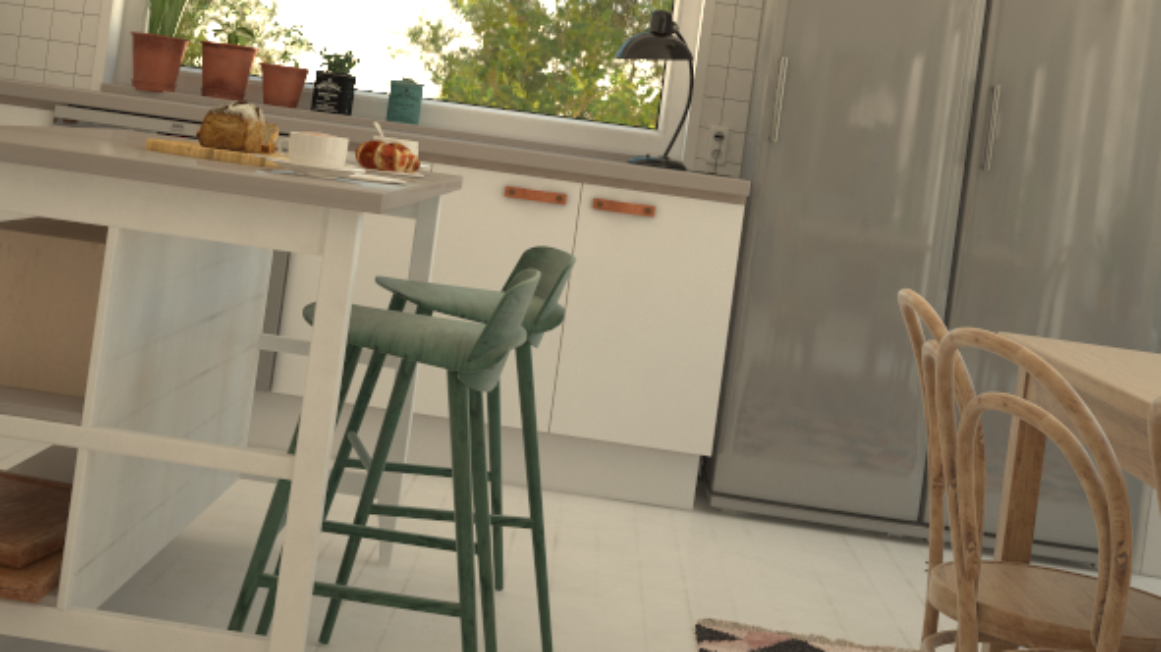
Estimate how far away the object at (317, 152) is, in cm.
278.3
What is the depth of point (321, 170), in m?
2.774
